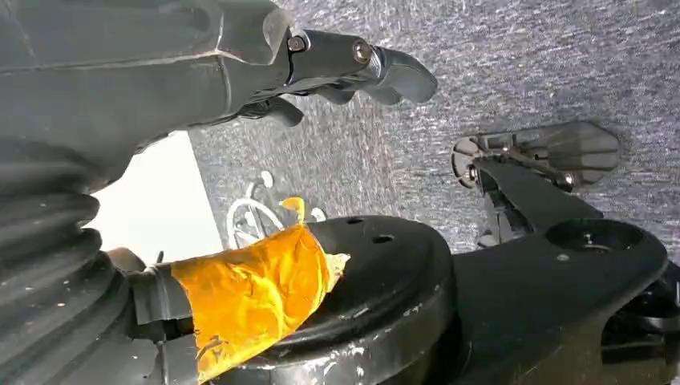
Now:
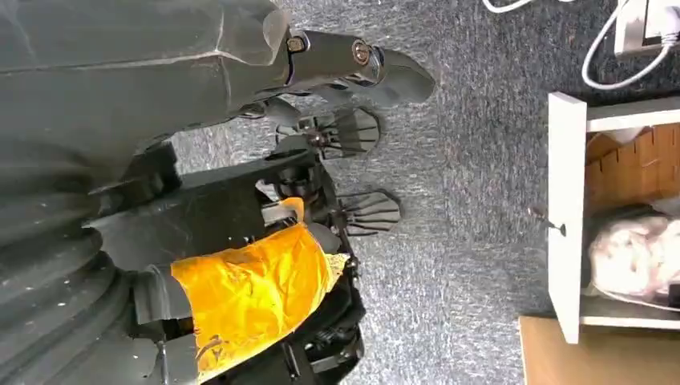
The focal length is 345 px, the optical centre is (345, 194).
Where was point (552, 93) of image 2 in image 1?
out of view
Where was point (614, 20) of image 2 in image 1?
out of view
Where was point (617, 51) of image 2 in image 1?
out of view
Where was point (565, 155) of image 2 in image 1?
out of view
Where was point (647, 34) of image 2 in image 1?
out of view
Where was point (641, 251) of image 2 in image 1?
out of view
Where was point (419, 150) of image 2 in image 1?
out of view
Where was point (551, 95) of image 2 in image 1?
out of view
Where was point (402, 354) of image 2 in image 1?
out of view
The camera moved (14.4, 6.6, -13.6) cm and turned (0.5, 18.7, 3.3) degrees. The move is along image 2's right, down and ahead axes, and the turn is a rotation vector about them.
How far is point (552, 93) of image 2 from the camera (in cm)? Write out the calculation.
Match in image 1: out of view, so can't triangulate
Estimated depth ≈ 59.4 cm
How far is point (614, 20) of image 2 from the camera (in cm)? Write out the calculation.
Match in image 1: out of view, so can't triangulate
Estimated depth ≈ 54.0 cm
